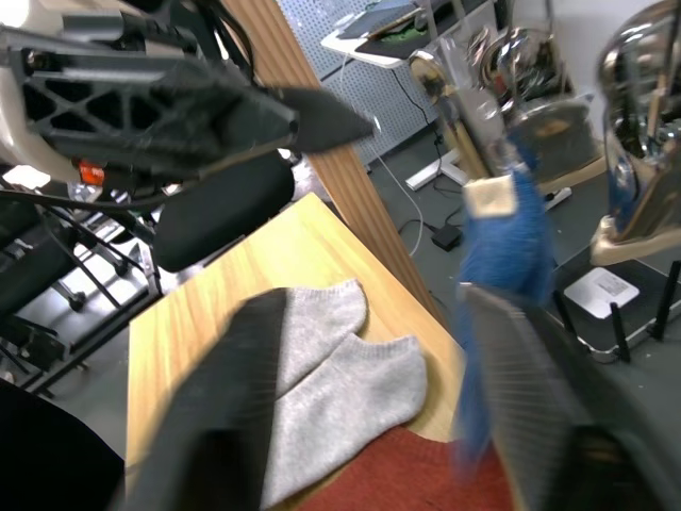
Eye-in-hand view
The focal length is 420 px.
- deeper of the spot at pixel (430, 23) and the spot at pixel (359, 163): The spot at pixel (430, 23)
- distance between the spot at pixel (152, 386) and the spot at pixel (168, 154): 39.2 centimeters
- the spot at pixel (192, 66)/the spot at pixel (152, 386) farther from lens: The spot at pixel (152, 386)
- larger camera distance the spot at pixel (376, 452) or the spot at pixel (168, 154): The spot at pixel (376, 452)
- 3D distance between the spot at pixel (376, 452) and the spot at pixel (359, 163): 28.5 centimeters
- estimated depth of the spot at pixel (580, 320): 85.6 centimeters
- range the spot at pixel (192, 66) to the spot at pixel (430, 23): 97.1 centimeters
